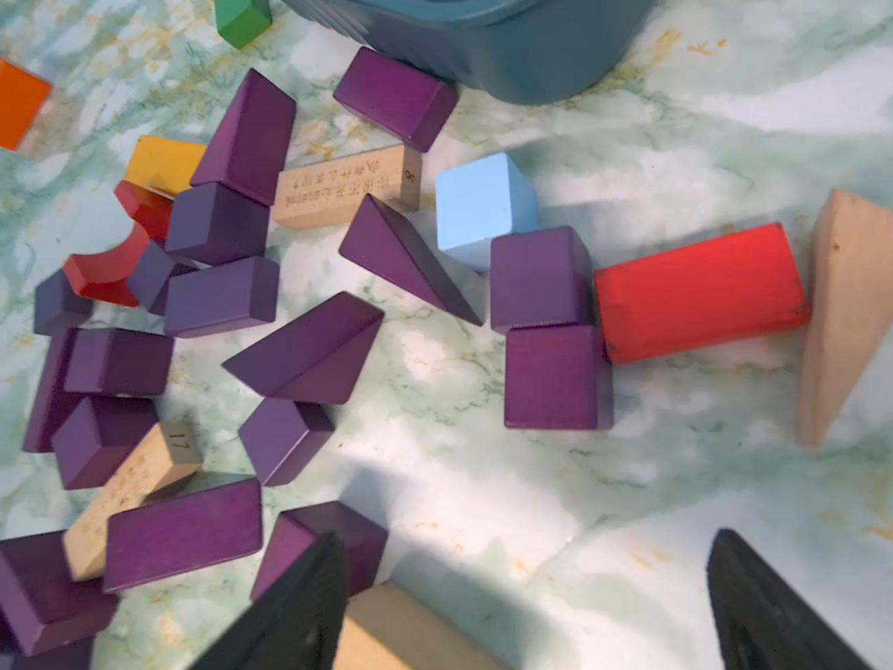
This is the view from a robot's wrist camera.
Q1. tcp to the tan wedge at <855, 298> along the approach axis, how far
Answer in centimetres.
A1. 4.3 centimetres

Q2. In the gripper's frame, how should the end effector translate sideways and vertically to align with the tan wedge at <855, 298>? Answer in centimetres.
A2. 8.7 centimetres to the right; 3.4 centimetres up

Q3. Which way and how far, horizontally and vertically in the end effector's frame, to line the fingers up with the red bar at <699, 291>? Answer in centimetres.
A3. 5.8 centimetres to the right; 2.4 centimetres up

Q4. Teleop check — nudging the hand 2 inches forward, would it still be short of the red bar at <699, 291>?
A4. yes

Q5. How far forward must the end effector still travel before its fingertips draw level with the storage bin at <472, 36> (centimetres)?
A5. 10.9 centimetres

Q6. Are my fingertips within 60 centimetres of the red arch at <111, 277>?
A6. yes

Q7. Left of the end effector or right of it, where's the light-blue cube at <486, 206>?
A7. left

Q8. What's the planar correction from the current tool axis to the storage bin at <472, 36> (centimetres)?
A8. 1.6 centimetres to the left; 9.2 centimetres up

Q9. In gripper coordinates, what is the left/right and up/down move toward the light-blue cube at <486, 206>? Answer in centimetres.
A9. 1.1 centimetres to the left; 4.1 centimetres up

